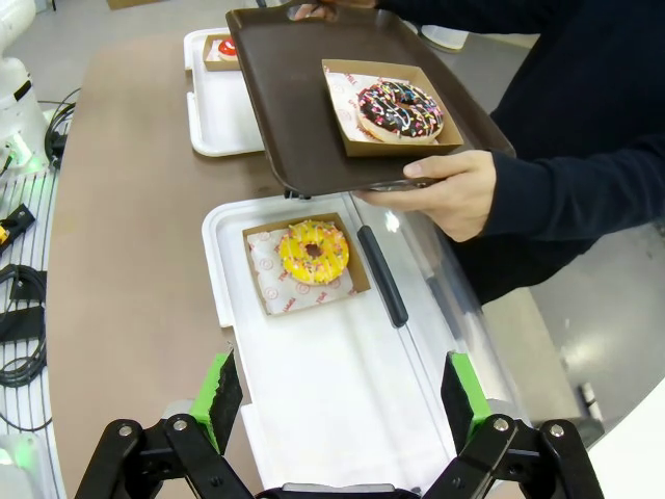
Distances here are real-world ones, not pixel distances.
dist pixel 593,347 to pixel 593,305:
27.6 cm
pixel 10,233 observed depth:
58.0 cm
nearest to cam (pixel 218,97|pixel 593,347):
Pixel 218,97
